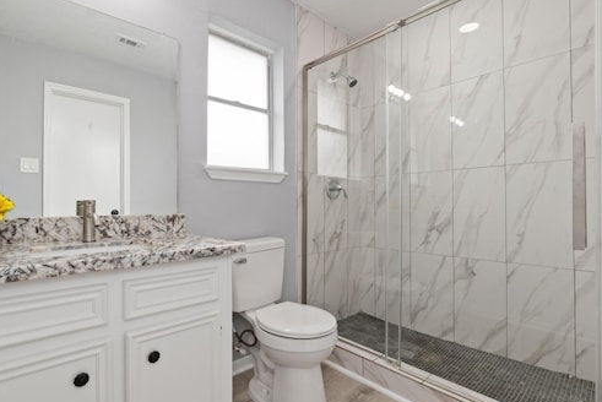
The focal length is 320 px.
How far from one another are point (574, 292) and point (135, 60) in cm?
262

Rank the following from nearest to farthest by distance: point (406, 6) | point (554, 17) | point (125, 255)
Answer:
1. point (125, 255)
2. point (554, 17)
3. point (406, 6)

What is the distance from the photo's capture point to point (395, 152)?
7.32 ft

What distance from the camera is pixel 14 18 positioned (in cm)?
120

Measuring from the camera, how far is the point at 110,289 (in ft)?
3.11

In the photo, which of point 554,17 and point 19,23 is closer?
point 19,23

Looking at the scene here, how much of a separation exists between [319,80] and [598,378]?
7.01 ft

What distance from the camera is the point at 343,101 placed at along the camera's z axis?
8.14ft

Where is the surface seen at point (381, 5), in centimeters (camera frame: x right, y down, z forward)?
(57, -141, 239)

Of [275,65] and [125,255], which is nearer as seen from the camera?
[125,255]

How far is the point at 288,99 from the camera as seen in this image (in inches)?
89.9

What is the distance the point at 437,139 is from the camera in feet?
7.59

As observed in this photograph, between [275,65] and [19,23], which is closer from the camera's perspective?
[19,23]

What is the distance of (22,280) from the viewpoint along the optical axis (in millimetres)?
762

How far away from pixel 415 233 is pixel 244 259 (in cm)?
122

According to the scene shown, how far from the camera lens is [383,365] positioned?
1.87 m

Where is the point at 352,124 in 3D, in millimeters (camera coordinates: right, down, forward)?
(374, -576, 2478)

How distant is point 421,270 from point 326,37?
189cm

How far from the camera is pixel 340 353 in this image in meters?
2.06

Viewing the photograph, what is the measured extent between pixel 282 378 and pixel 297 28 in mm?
2239

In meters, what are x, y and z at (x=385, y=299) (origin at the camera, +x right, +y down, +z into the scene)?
(0.56, 0.67, 2.28)

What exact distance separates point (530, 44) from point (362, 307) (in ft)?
6.49

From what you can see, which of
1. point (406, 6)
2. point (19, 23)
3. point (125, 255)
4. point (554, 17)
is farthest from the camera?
point (406, 6)
